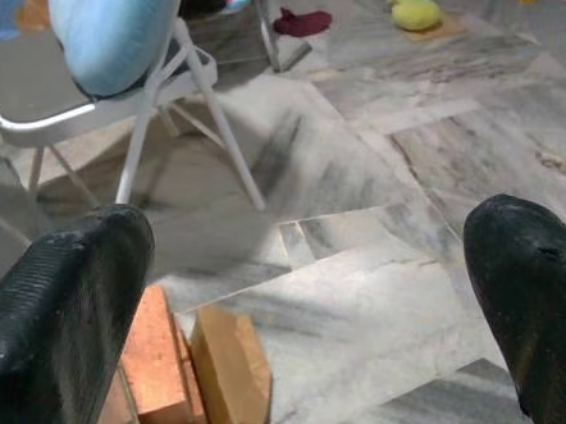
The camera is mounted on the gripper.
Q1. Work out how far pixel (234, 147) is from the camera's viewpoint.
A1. 99.8 centimetres.

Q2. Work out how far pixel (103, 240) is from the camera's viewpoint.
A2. 7.7 centimetres.

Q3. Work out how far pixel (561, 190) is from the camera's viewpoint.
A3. 114.5 centimetres.

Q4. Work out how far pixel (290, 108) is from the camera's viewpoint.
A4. 144.4 centimetres.

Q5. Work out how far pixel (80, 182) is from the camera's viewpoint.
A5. 103.6 centimetres.

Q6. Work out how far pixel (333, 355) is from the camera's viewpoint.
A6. 89.8 centimetres.

